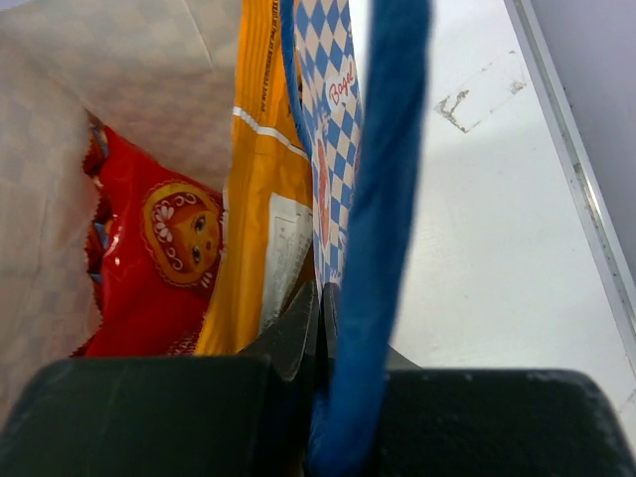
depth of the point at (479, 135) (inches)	16.1
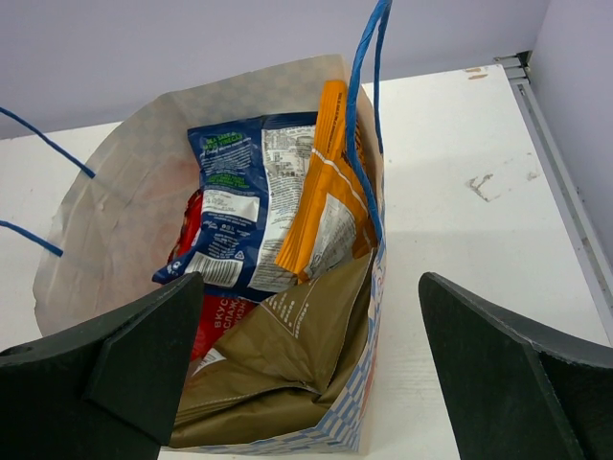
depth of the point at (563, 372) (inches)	2.5
